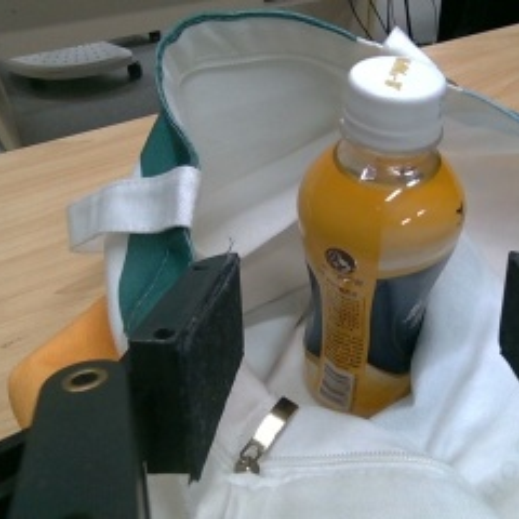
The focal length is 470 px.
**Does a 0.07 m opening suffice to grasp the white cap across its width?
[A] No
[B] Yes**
B

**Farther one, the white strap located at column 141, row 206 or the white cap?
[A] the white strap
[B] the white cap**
A

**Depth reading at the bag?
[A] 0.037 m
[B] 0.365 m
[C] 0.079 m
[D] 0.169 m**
D

